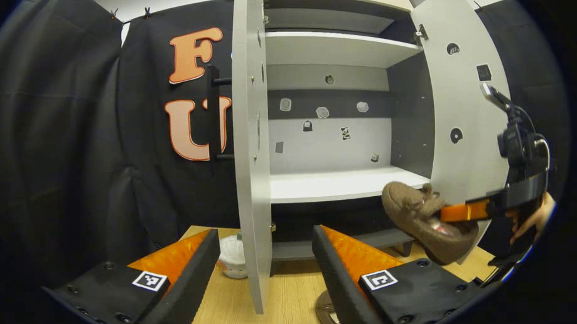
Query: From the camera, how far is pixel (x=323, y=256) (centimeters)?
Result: 12.2 centimeters
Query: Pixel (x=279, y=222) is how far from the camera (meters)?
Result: 0.652 meters
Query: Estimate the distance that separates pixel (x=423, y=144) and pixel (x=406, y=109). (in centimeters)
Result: 16.8 centimeters
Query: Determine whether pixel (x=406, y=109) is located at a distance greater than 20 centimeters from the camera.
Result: yes
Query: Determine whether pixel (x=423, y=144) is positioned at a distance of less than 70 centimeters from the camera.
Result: yes
